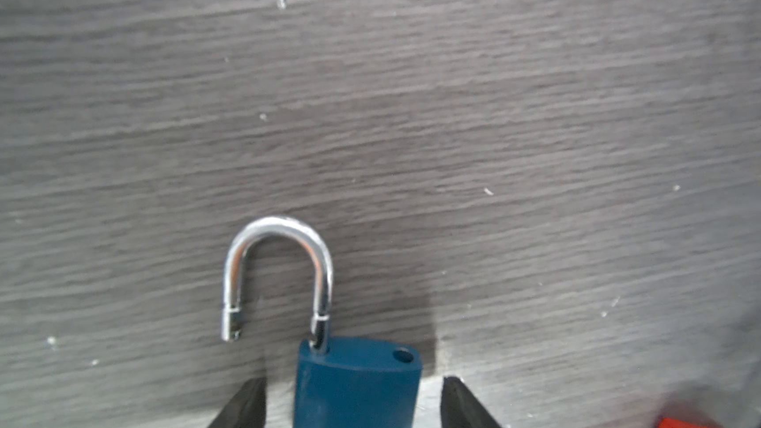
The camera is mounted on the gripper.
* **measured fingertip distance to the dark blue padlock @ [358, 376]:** 0.016 m
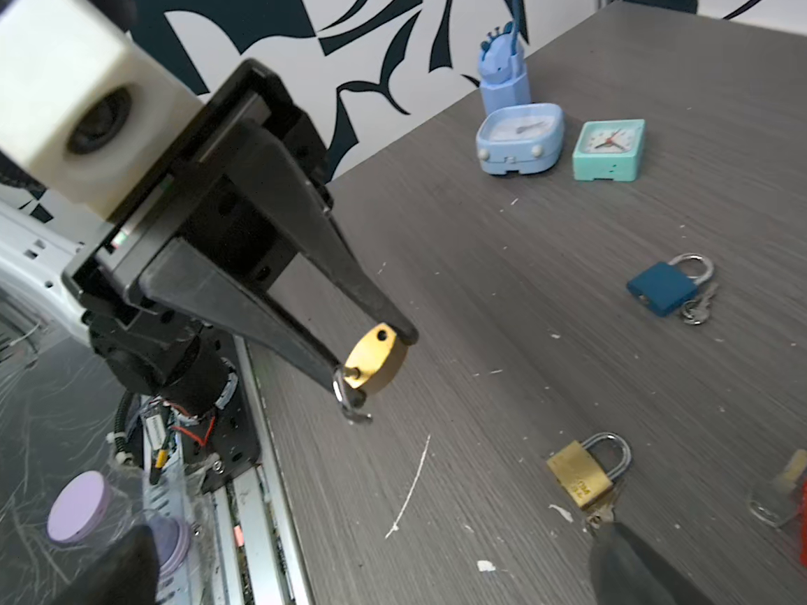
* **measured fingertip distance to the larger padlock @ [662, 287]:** 0.366 m
